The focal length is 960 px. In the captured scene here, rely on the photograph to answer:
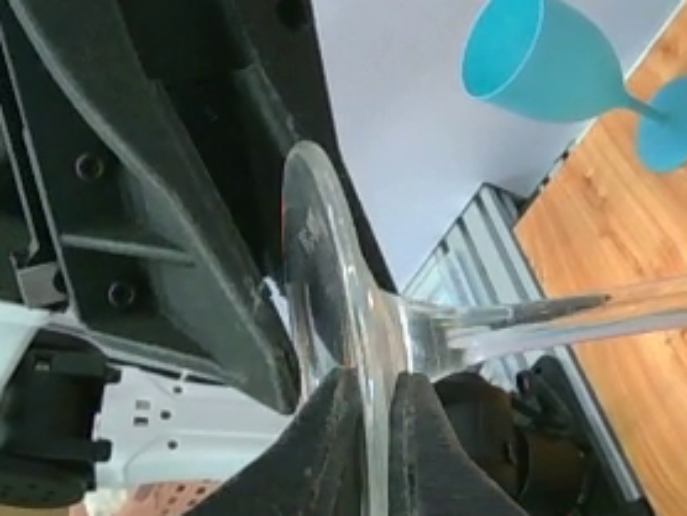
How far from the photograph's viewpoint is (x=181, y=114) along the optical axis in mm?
201

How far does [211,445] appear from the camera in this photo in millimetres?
569

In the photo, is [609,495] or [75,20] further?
[609,495]

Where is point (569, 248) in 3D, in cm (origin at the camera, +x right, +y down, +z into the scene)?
(18.4, -0.8, 77.1)

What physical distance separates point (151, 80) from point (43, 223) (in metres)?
0.056

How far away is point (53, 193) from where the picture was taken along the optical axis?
21.1cm

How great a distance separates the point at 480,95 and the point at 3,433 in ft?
1.161

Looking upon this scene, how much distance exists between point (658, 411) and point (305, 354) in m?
0.529

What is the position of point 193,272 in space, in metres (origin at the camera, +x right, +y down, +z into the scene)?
(-0.029, 0.003, 0.191)

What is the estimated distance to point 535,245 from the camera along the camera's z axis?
81.3 cm

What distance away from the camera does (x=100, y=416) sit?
0.565 meters

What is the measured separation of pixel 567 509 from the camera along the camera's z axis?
65.0 cm

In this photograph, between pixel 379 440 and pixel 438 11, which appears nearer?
pixel 379 440

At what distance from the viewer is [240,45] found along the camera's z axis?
20.5 cm

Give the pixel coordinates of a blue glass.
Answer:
(564,60)

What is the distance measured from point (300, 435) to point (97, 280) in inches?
4.44

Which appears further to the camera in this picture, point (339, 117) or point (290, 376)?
point (339, 117)

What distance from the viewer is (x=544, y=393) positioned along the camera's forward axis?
72.2cm
